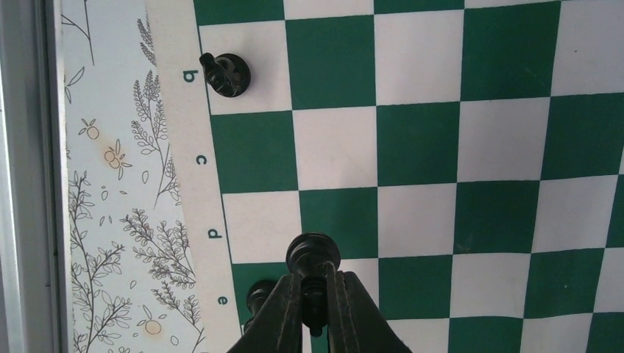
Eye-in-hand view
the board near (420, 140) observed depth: 0.143m
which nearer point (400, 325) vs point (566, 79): Point (566, 79)
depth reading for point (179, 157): 0.148m
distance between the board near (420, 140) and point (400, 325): 0.099m
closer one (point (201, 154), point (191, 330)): Point (201, 154)
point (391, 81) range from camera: 0.137m
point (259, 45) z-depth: 0.135m
